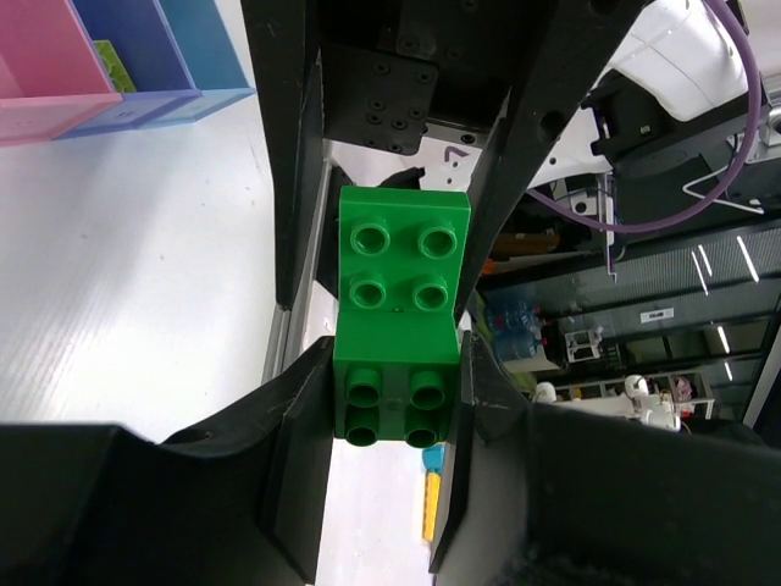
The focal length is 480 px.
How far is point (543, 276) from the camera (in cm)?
433.5
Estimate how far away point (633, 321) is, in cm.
441.1
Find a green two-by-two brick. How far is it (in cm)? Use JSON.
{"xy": [403, 237], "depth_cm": 11.8}
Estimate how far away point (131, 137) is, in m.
0.379
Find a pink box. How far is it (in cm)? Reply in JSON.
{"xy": [55, 84], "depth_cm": 29.5}
